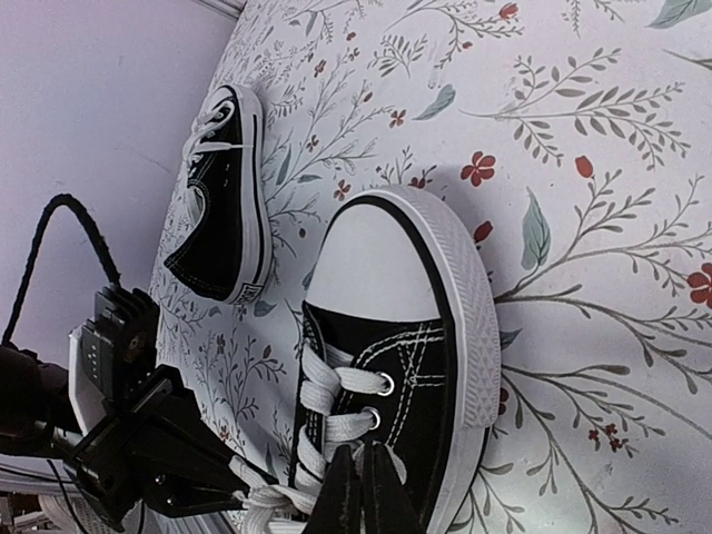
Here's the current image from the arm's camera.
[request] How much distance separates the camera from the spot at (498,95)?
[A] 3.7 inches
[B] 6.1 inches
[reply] B
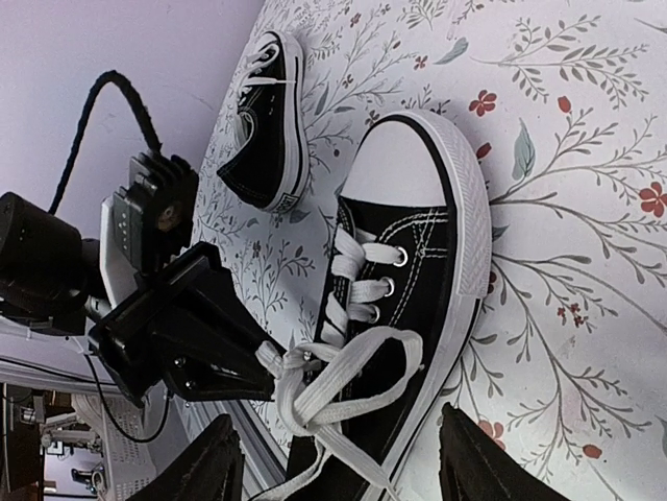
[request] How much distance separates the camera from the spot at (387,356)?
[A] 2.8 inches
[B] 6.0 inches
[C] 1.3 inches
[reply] B
